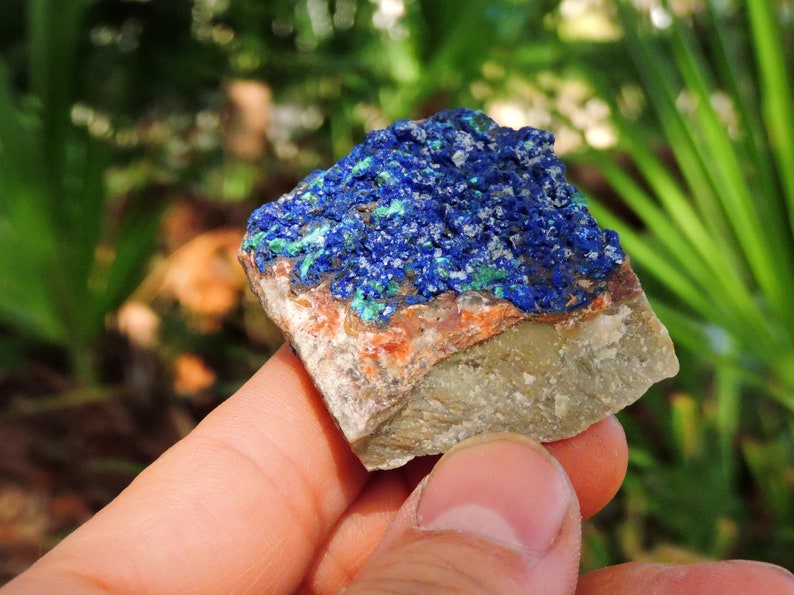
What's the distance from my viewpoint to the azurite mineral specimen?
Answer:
11.1 centimeters.
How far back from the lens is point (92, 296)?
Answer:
16.6 centimeters.
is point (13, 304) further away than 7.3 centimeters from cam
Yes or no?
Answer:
Yes.
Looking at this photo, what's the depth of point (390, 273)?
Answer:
11.2 centimeters.
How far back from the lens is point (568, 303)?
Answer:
11.1 centimeters.
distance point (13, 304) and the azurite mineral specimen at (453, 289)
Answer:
7.9 centimeters.
